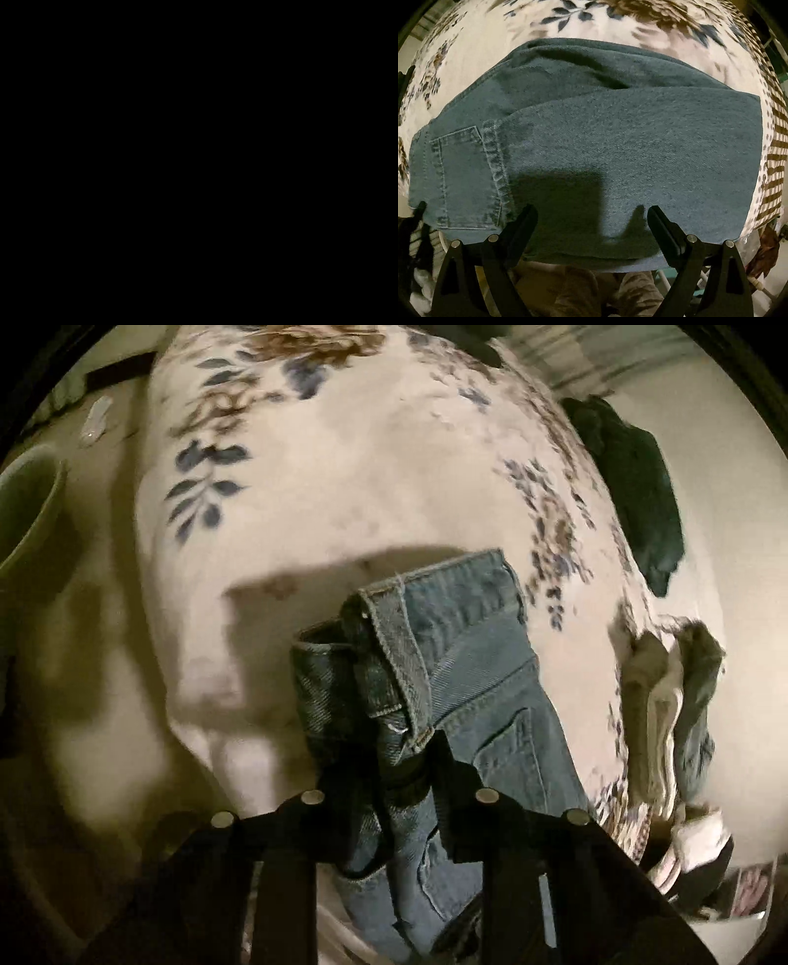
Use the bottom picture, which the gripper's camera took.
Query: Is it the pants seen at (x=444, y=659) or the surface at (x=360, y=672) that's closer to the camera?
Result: The surface at (x=360, y=672).
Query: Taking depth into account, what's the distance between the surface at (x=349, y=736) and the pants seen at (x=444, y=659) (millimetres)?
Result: About 46 mm.
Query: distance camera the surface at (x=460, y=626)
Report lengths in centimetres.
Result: About 12.0 cm.
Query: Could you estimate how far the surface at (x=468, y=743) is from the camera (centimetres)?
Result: About 12.1 cm.
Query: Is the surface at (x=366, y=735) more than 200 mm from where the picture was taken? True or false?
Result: False.
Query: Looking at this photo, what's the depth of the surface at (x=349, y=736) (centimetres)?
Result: About 9.4 cm.
